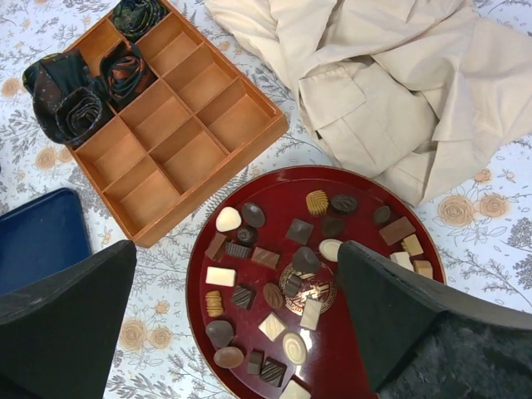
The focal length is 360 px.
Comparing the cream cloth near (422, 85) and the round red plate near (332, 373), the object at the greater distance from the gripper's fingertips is the cream cloth.
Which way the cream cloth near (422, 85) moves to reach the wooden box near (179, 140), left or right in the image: left.
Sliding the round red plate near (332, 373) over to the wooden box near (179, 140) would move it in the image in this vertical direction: up.
